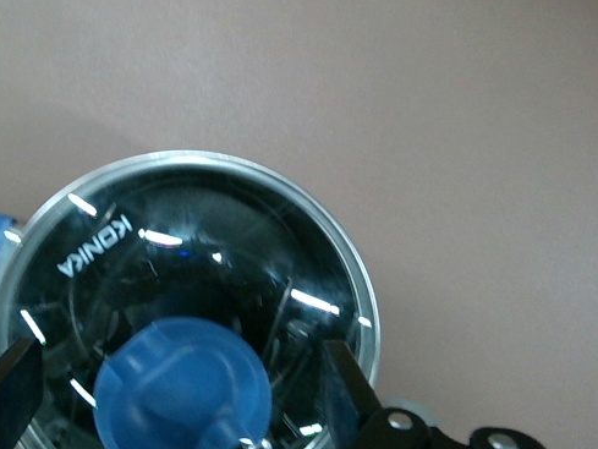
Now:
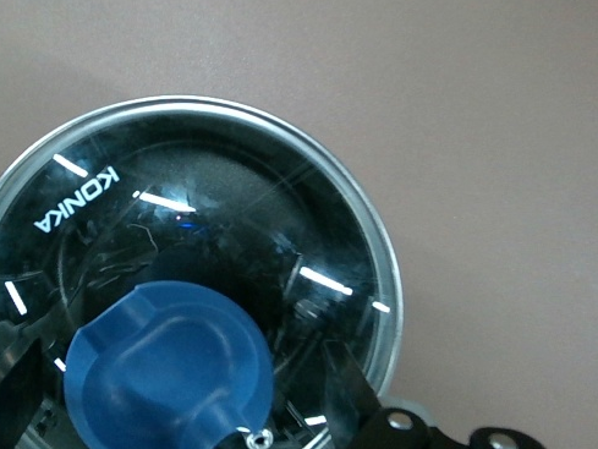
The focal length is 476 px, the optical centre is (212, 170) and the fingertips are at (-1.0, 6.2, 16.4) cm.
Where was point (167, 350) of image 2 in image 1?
[180, 377]
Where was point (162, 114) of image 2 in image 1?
[166, 168]
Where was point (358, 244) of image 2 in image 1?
[340, 272]
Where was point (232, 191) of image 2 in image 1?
[229, 227]
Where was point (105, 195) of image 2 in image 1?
[120, 241]
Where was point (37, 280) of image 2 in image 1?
[54, 311]
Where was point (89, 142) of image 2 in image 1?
[104, 194]
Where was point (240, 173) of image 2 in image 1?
[235, 209]
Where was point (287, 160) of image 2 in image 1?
[277, 198]
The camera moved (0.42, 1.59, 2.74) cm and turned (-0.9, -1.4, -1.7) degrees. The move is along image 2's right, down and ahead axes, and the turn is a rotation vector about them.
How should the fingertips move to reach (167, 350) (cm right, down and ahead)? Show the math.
In image 1: (180, 377)
Lens distortion: small
Corrected for the turn = (180, 377) rotated by (0.9, 1.4, 1.7) degrees = (186, 367)
Parallax in x = 186 - 167 = 19 px
Pixels from centre = 186 - 212 = -26 px
Depth = (focal length * move right - pixels from centre * move ahead) / parallax = (476 * 0.42 - (-26) * 2.74) / 19 = (199.92 - (-71.24)) / 19 = 271.16 / 19 = 14.3 cm
Right of the camera = (x - centre x) * depth / focal length = (167 - 212) * 14.3 / 476 = -1.4 cm
Down from the camera = (y - centre y) * depth / focal length = (350 - 170) * 14.3 / 476 = 5.4 cm
Offset = (right, down, depth) - fingertips = (-1.4, 5.4, 14.3) - (-1.0, 6.2, 16.4) = (-0.4, -0.8, -2.1) cm
Is that point where the fingertips would close? yes
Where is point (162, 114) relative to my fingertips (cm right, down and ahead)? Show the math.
In image 1: (166, 168)
Lens distortion: small
Corrected for the turn = (166, 168) rotated by (0.9, 1.4, 1.7) degrees = (178, 159)
Parallax in y = 159 - 114 = 45 px
Pixels from centre = 159 - 170 = -11 px
Depth = (focal length * move down - pixels from centre * move ahead) / parallax = (476 * 1.59 - (-11) * 2.74) / 45 = (756.84 - (-30.14)) / 45 = 786.98 / 45 = 17.5 cm
Right of the camera = (x - centre x) * depth / focal length = (162 - 212) * 17.5 / 476 = -1.8 cm
Down from the camera = (y - centre y) * depth / focal length = (114 - 170) * 17.5 / 476 = -2.1 cm
Offset = (right, down, depth) - fingertips = (-1.8, -2.1, 17.5) - (-1.0, 6.2, 16.4) = (-0.8, -8.3, 1.1) cm
Is that point where the fingertips would close? no
